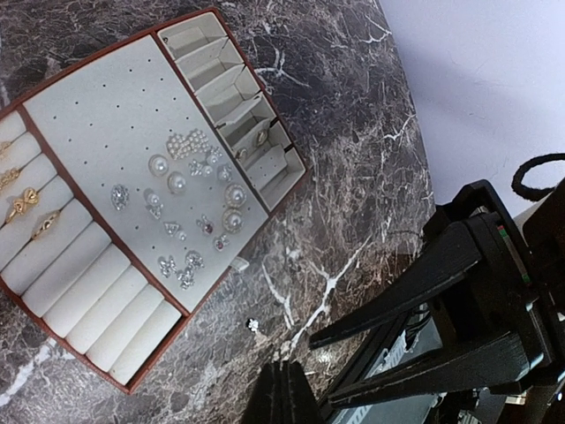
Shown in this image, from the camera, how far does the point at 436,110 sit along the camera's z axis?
22.47 inches

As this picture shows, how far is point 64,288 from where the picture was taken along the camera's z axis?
12.0 centimetres

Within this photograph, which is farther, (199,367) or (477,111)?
(477,111)

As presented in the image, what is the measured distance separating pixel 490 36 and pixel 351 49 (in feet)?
1.166

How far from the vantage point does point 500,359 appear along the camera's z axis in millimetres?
83

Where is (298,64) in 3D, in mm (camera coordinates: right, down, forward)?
(24, -152, 286)

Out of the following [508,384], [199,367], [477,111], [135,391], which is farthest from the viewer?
[477,111]

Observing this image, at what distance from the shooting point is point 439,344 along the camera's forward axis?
62.5 cm

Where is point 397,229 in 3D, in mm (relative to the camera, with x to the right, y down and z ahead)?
(186, 24, 436)

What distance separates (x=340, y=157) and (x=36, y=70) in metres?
0.294

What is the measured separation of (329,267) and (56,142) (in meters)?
0.264

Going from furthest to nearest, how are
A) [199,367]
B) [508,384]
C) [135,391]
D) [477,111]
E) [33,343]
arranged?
[477,111], [199,367], [135,391], [33,343], [508,384]

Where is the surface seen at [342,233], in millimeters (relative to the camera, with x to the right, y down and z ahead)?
(73, 22, 324)

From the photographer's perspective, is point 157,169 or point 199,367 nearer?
point 157,169

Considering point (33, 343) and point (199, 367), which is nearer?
point (33, 343)

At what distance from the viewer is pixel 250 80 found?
0.699 feet

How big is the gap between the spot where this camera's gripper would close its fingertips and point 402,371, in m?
0.047

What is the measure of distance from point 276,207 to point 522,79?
594mm

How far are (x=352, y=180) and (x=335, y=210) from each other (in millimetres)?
54

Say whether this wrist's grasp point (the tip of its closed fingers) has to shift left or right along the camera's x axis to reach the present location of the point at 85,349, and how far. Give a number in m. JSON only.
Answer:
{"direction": "left", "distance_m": 0.100}

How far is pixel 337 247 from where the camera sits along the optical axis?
317 mm

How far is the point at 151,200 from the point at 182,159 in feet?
0.107

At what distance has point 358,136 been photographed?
0.362 meters

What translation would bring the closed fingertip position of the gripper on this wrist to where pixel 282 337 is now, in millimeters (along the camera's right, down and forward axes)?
(4, 56, 160)

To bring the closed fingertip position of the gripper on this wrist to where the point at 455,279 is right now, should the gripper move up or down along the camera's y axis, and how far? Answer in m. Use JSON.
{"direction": "up", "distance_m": 0.028}

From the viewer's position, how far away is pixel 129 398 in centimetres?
15.4

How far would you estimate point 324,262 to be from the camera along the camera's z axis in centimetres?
29.9
